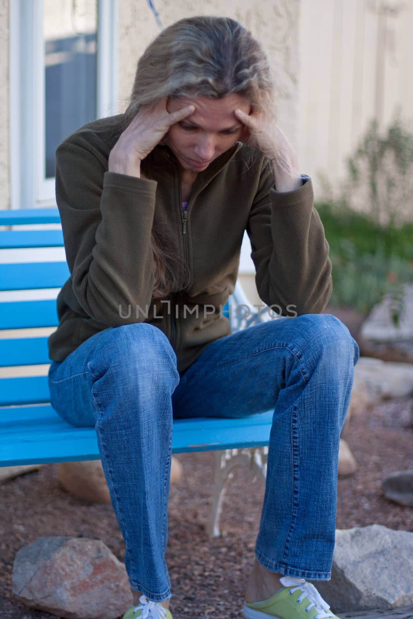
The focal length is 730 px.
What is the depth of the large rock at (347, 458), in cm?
310.4
